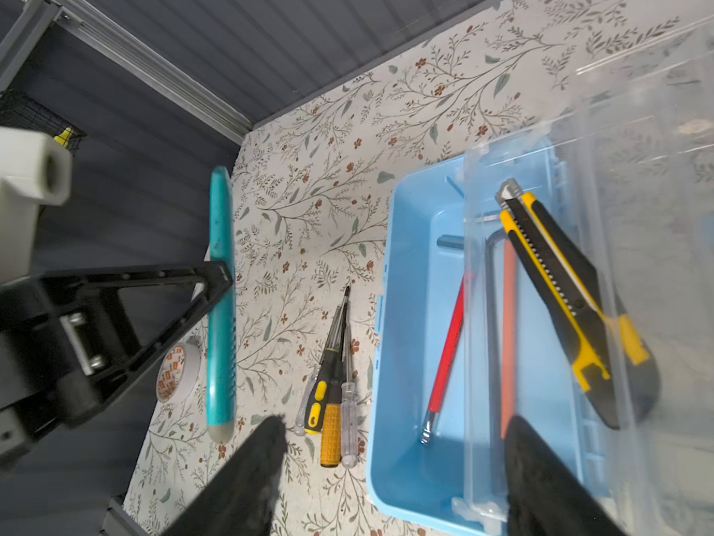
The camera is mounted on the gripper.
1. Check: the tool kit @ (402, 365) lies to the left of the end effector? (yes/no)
no
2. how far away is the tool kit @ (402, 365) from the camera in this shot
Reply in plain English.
The tool kit @ (402, 365) sits 31.6 centimetres from the camera.
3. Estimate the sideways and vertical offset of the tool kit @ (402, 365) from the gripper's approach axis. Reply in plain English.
Aligning the claw with the tool kit @ (402, 365) in the end effector's frame takes 1.0 centimetres to the right and 15.1 centimetres down.
